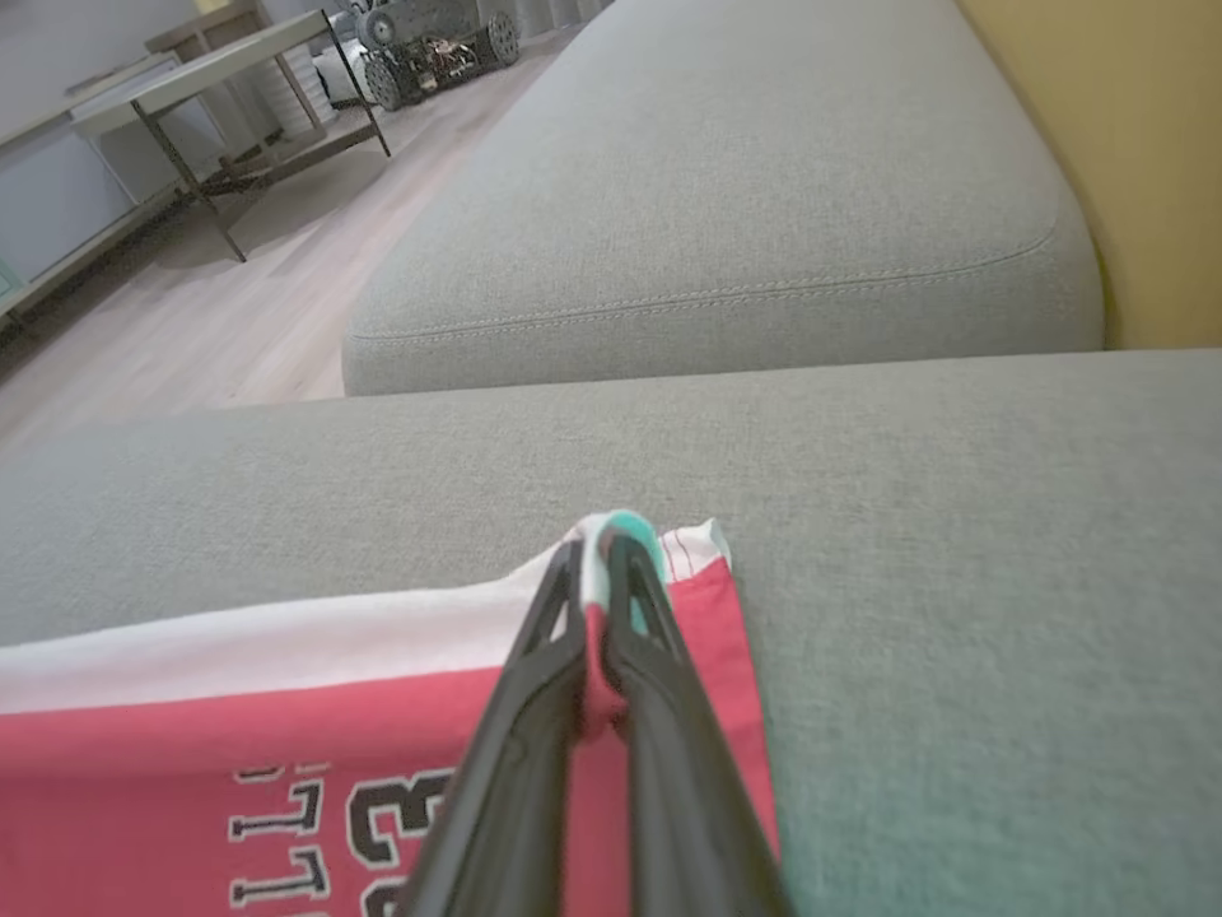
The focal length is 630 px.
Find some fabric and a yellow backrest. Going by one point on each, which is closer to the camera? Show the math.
Fabric: pixel (758, 195), depth ≈ 41.8 cm
Yellow backrest: pixel (1216, 106), depth ≈ 27.4 cm
Depths: 27.4 < 41.8
Closer to the camera: yellow backrest
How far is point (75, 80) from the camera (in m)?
2.201
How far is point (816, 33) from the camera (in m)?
0.611
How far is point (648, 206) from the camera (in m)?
0.449
